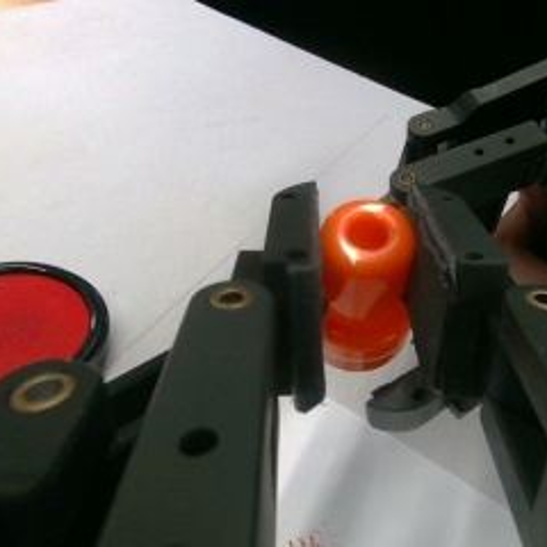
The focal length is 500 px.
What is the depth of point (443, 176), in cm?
14.9
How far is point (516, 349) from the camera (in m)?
0.07
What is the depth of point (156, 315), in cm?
21.7
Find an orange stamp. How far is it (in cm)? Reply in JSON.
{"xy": [368, 283], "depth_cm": 9.8}
